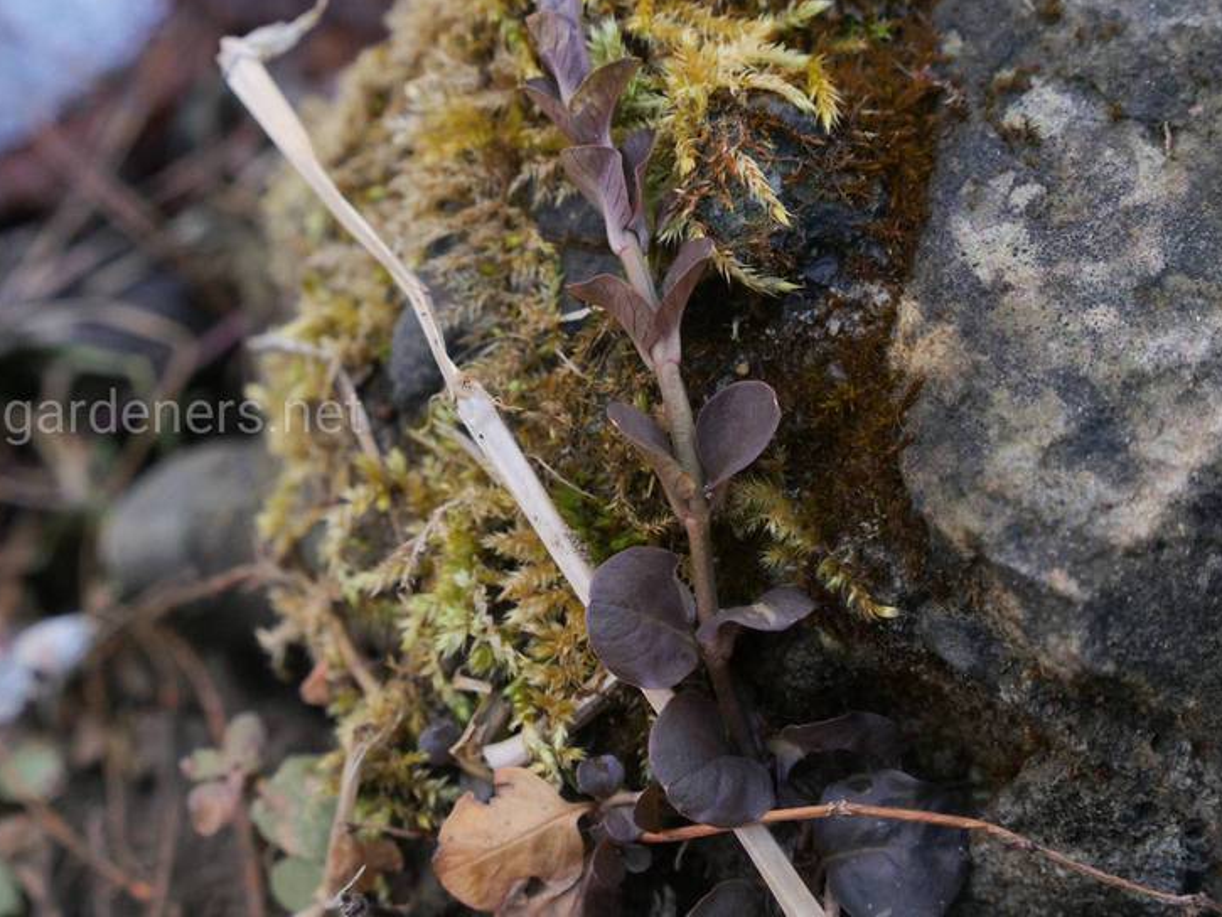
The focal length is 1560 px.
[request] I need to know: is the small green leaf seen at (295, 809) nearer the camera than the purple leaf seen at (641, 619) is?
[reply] nope
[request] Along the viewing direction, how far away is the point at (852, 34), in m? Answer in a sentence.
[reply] Along the camera's viewing axis, the point at (852, 34) is 0.20 m out.
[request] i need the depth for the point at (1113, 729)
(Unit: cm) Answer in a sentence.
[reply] In camera coordinates, the point at (1113, 729) has a depth of 17 cm.
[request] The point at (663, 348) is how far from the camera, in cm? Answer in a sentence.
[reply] The point at (663, 348) lies at roughly 18 cm from the camera.
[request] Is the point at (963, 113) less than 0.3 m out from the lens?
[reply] yep
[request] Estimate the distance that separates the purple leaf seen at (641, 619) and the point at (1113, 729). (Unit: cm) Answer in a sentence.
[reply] The segment joining the purple leaf seen at (641, 619) and the point at (1113, 729) has a length of 5 cm.
